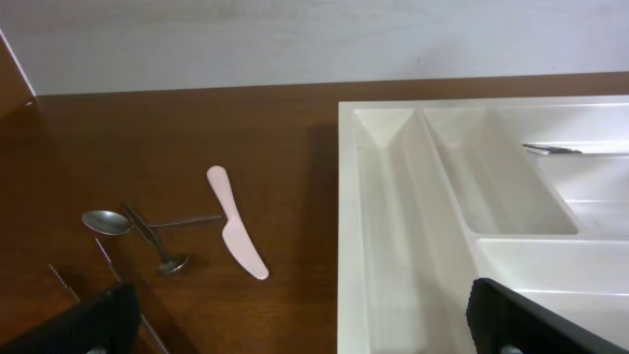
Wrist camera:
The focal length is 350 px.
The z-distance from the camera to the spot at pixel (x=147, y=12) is 553 millimetres.
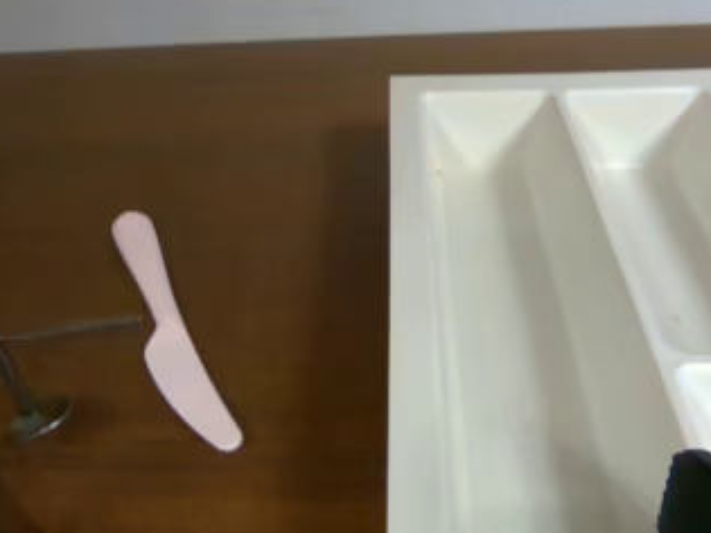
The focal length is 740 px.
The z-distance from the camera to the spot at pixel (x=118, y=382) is 315 millimetres.
